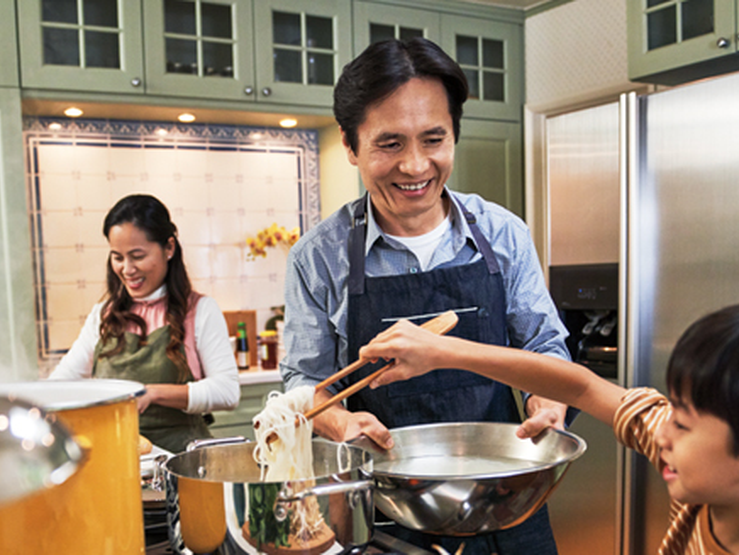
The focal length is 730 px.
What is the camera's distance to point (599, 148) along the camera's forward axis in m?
2.64

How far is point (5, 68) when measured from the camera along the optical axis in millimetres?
2477

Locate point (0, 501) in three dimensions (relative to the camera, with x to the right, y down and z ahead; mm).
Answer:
(-138, 84, 267)

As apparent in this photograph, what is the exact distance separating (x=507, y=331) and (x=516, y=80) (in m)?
2.19

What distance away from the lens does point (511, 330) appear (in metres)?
1.54

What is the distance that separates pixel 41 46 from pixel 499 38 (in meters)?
1.97

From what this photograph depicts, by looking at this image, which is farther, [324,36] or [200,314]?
[324,36]

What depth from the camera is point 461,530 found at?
894 millimetres

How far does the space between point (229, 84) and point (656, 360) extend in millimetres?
1869

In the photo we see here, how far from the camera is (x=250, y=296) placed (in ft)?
11.0

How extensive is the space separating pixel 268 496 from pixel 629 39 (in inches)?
97.0

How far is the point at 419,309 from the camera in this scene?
1456mm

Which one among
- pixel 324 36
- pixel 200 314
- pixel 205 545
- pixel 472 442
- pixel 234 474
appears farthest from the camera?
pixel 324 36

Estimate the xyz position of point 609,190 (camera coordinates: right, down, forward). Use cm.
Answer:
(84, -30, 260)

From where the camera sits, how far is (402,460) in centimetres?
110

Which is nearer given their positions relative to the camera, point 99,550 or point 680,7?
point 99,550

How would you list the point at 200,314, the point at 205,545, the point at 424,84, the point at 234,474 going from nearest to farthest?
the point at 205,545, the point at 234,474, the point at 424,84, the point at 200,314

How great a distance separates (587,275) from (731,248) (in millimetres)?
552

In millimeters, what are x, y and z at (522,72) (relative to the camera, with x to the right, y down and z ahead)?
(717, -963, 3462)

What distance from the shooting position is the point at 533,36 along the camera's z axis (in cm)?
342

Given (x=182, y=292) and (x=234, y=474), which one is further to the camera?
(x=182, y=292)

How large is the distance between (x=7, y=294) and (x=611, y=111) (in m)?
2.23

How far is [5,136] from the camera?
98.0 inches
